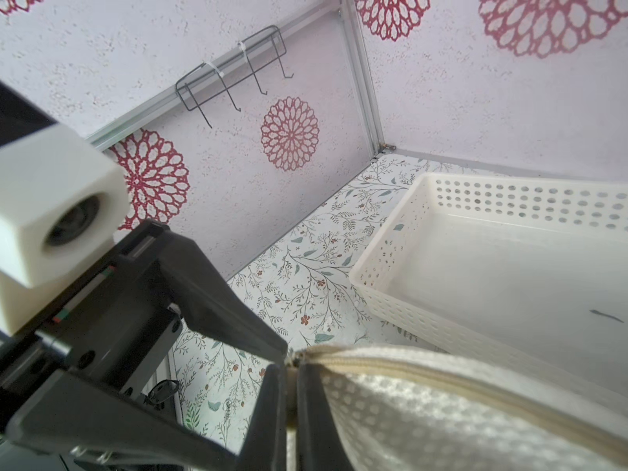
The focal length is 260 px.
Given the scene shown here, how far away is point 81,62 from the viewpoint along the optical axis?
0.41 metres

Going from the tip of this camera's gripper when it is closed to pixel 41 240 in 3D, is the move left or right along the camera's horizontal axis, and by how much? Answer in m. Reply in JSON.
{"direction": "left", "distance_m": 0.061}

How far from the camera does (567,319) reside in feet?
1.11

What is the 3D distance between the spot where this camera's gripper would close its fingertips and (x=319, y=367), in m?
0.01

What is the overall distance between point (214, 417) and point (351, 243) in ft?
1.24

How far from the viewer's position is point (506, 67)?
48.4cm

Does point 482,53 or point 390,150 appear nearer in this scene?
point 482,53

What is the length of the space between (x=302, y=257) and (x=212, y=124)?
1.119ft

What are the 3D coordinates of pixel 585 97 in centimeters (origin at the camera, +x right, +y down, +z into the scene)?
(41.0, -19.6, 43.5)

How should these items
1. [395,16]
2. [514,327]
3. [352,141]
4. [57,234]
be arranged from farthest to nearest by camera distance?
[352,141] → [395,16] → [514,327] → [57,234]

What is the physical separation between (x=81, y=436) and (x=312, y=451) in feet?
0.30

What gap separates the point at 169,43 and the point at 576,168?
0.76 meters

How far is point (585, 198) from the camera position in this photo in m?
0.37

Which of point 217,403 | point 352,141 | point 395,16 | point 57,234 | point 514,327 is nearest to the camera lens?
point 57,234

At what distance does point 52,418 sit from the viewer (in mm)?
90

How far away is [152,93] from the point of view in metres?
0.48

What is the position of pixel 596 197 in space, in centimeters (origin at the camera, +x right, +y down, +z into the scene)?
(35.3, -4.5, 36.3)

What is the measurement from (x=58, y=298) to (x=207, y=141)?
528 millimetres

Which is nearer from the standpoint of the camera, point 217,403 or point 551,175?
point 217,403

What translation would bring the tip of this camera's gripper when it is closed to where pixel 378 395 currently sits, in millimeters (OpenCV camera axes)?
(30, 4, 1)

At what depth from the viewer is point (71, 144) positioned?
6.9 centimetres

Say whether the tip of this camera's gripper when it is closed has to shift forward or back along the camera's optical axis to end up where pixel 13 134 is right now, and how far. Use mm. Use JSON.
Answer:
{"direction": "back", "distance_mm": 33}

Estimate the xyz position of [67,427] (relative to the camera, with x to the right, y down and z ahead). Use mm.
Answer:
(-92, 66, 90)

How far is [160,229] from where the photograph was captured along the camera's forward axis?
0.15 meters

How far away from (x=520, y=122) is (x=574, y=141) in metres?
0.08

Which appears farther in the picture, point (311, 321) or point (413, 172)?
point (413, 172)

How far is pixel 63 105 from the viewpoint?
41.5cm
